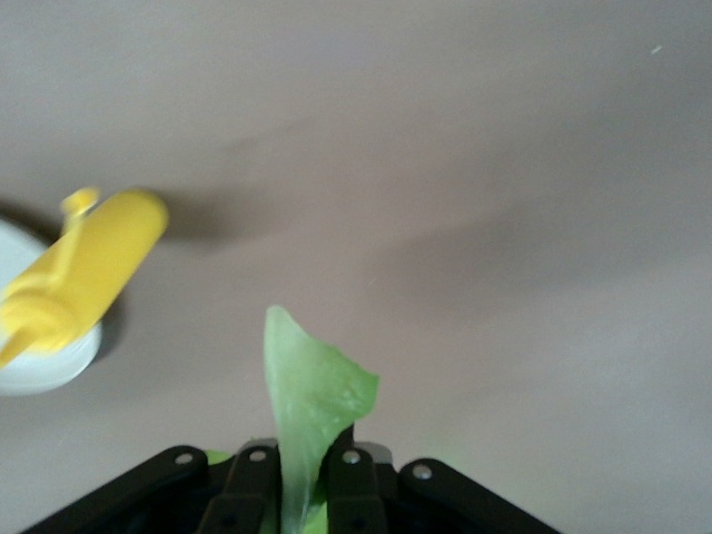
Along the camera's viewing axis, how much farther is the point at (628,393) than the point at (671,293)?
[a] 7.3 centimeters
[b] 4.7 centimeters

a

Along the camera's viewing axis, how much farther is the point at (518,468) than the point at (603,317)?
[a] 12.9 centimeters
[b] 25.8 centimeters
[c] 18.2 centimeters

a

Along the camera's viewing axis, how much farther is the point at (135,302) than the point at (119,45)?
[a] 10.8 centimeters
[b] 5.2 centimeters
[c] 46.3 centimeters
[d] 22.4 centimeters

a

Depth of the point at (144,114) from the viewer?
[a] 53.9 centimeters
[b] 30.9 centimeters
[c] 17.8 centimeters

b

Tell me how far it is between the point at (135,302) and the point at (628,393).
[a] 251.6 centimeters
[b] 89.8 centimeters
[c] 150.3 centimeters
[d] 53.6 centimeters

d

